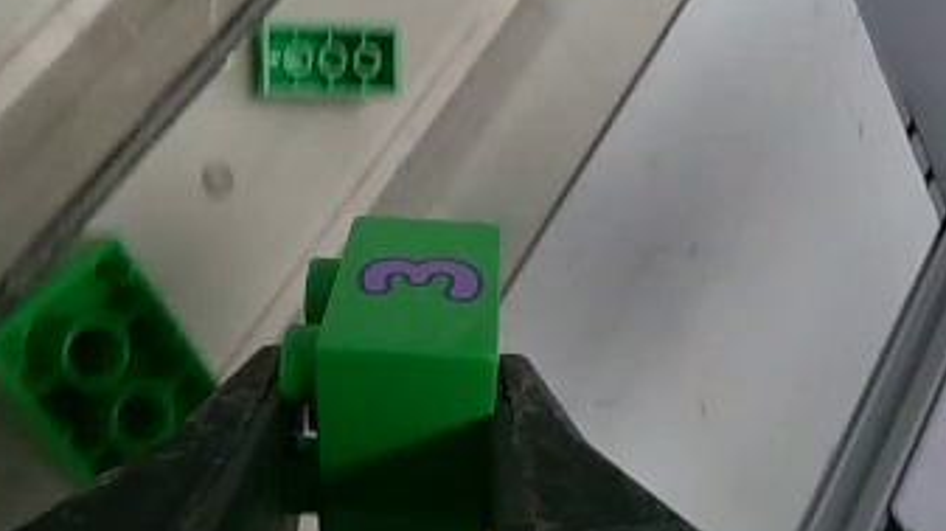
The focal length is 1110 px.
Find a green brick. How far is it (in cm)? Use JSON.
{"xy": [301, 60], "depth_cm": 25.2}
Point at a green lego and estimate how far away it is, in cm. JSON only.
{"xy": [96, 366], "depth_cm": 20.4}
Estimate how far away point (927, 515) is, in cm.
49.3
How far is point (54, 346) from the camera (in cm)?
19.7
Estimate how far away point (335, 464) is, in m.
0.122
